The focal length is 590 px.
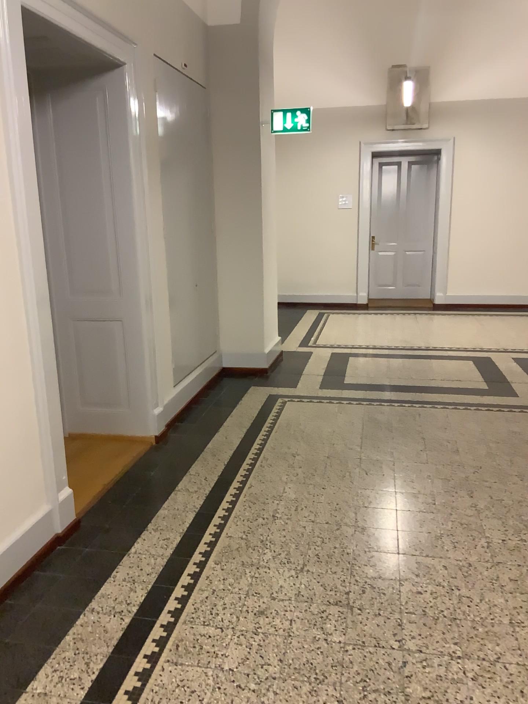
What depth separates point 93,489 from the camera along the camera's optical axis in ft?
10.5

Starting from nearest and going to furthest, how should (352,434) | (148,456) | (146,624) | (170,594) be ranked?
(146,624), (170,594), (148,456), (352,434)

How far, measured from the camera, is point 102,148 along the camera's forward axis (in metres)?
3.53

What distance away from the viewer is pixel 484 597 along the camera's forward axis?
2299 millimetres

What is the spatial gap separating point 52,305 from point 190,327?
4.03 ft

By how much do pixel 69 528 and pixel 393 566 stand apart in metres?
1.50

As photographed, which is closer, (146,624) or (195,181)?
(146,624)

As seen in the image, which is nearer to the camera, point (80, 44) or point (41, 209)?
point (80, 44)

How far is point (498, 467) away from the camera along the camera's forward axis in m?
3.41

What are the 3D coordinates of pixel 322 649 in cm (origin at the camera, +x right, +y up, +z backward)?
(20, -106, -203)

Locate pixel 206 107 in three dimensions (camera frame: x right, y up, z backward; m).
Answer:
(-0.47, 1.97, -4.87)

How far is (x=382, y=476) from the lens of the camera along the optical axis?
3354 millimetres

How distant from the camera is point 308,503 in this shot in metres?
3.06

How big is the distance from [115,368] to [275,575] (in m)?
1.91

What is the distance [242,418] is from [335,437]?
749 mm

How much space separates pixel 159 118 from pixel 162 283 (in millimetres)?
1073

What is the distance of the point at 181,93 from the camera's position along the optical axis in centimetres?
438

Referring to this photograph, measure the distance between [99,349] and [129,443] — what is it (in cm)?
65

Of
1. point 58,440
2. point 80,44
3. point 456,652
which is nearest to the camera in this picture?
point 456,652

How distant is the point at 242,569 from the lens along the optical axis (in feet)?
8.18

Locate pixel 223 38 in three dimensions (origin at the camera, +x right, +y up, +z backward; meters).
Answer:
(-0.32, 2.46, -4.73)

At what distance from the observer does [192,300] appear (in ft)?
15.8

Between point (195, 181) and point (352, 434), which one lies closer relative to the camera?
point (352, 434)
